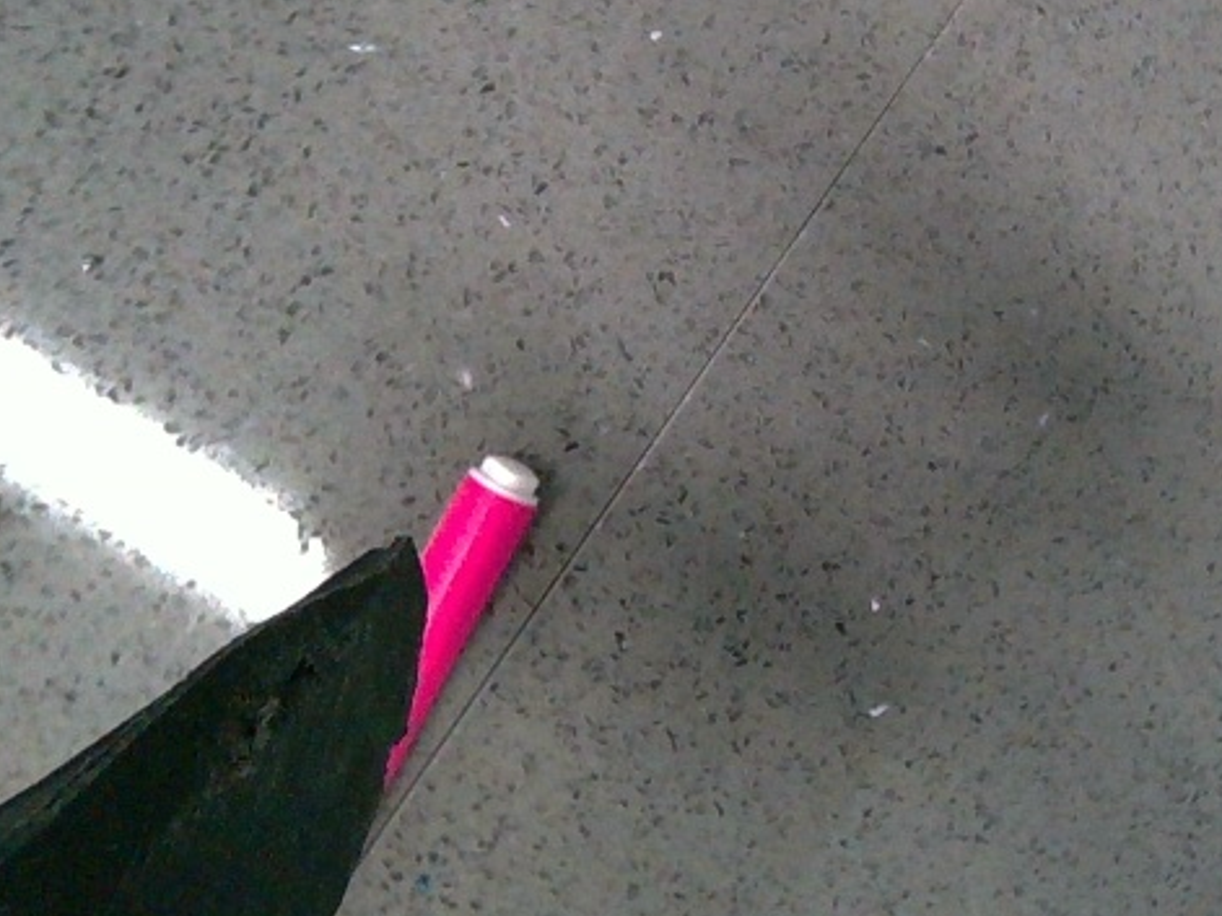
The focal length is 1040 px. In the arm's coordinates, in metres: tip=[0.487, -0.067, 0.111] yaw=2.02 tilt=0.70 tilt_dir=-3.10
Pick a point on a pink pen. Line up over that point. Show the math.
Pink pen: at (478, 535)
Spot straight below the gripper: (596, 527)
Gap right in the picture ~ -0.026 m
Gap up in the picture ~ -0.001 m
Picture right, in the arm's axes = (cos(yaw), sin(yaw)) = (cos(2.02), sin(2.02)) = (-0.434, 0.901)
Picture up, in the arm's axes = (-sin(yaw), cos(yaw)) = (-0.901, -0.434)
Move = gap right * picture right + gap up * picture up = -0.026 * (-0.434, 0.901) + (-0.001) * (-0.901, -0.434) = (0.012, -0.023) m
Goal = tip + move = (0.487, -0.067) + (0.012, -0.023) = (0.499, -0.090) m
Distance to move = sqrt(0.012**2 + (-0.023)**2) = 0.026 m
Lined up to begin with (within 0.02 m)? 0.026 >= 0.02, so no
